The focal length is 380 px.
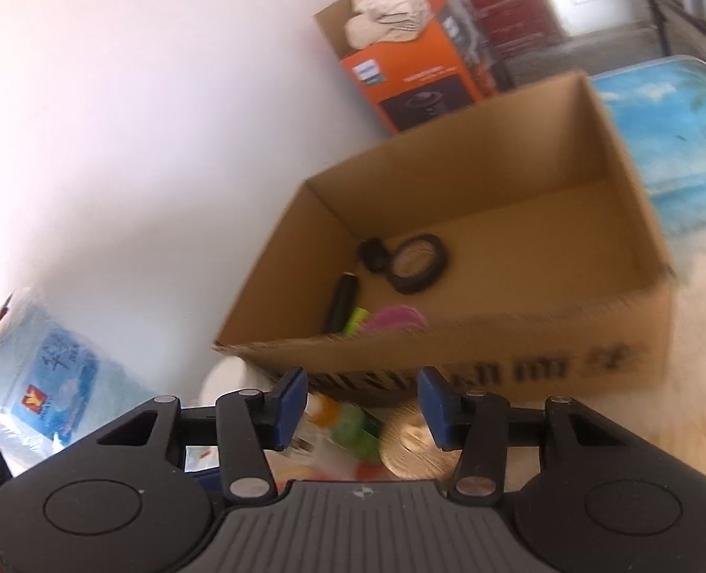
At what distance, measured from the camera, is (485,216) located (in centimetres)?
35.8

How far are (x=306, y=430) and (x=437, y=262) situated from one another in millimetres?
183

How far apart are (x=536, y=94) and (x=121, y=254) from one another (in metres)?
0.814

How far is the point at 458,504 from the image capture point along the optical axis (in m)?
0.055

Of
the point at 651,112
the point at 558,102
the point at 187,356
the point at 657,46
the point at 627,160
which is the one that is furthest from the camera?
the point at 657,46

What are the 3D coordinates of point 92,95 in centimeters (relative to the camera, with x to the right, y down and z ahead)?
(-61.4, -44.3, 67.3)

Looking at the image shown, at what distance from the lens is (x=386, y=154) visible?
348 mm

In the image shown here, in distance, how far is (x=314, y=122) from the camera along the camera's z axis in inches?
48.30

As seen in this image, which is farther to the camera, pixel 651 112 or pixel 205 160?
pixel 205 160

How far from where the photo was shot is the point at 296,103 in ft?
3.842

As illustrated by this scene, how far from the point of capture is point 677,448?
14.2cm

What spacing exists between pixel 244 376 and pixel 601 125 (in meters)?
0.297

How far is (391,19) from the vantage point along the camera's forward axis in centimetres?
103.7

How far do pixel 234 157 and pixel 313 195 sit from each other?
27.15 inches

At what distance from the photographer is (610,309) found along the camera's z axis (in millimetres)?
127

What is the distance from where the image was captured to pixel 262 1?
1.077m

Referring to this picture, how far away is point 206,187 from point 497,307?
2.741ft

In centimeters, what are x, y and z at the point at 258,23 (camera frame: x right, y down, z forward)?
(-32.4, -88.7, 106.4)

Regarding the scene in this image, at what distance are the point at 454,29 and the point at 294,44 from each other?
560mm

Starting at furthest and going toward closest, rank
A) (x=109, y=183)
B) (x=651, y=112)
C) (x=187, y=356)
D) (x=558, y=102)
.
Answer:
1. (x=187, y=356)
2. (x=109, y=183)
3. (x=651, y=112)
4. (x=558, y=102)

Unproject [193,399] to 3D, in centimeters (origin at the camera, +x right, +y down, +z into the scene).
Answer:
(-37.7, 26.6, 83.2)

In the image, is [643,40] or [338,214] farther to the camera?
[643,40]
